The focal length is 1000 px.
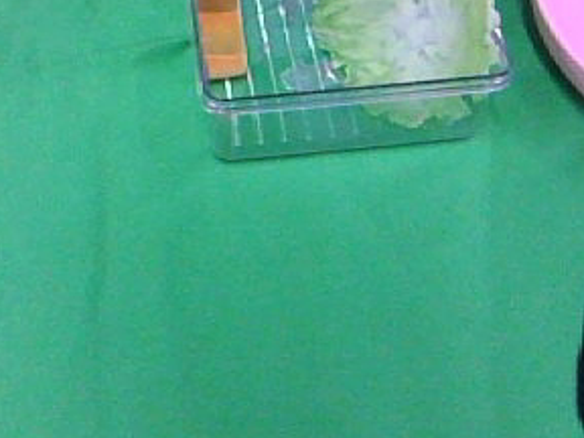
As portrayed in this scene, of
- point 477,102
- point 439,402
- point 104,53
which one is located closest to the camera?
point 439,402

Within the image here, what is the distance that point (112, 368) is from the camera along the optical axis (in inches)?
15.55

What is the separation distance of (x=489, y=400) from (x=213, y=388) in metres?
0.104

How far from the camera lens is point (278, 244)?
0.428m

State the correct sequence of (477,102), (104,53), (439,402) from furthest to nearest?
(104,53) > (477,102) > (439,402)

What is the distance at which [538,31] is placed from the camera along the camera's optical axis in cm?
50.1

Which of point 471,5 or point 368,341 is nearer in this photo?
point 368,341

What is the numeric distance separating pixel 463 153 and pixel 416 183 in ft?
0.092

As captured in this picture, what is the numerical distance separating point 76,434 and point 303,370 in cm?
8.9

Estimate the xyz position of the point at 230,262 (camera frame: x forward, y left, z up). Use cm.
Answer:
(42.2, 2.6, -1.8)

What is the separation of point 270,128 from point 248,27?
0.271ft

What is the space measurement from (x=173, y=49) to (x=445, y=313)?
17.9 cm

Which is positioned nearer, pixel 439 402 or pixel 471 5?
pixel 439 402

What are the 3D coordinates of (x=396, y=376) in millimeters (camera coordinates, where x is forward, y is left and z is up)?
(403, -39, -59)

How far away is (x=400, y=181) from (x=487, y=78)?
6.1cm

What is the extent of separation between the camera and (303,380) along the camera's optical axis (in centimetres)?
39.9

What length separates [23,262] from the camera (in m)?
0.415

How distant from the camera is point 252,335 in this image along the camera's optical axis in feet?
1.333

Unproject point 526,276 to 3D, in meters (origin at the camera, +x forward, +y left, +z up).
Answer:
(0.429, -0.095, -0.022)

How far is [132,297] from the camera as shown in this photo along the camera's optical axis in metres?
0.411

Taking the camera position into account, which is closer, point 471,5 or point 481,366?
point 481,366

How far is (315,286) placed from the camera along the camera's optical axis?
0.419m

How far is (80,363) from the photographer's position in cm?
39.5
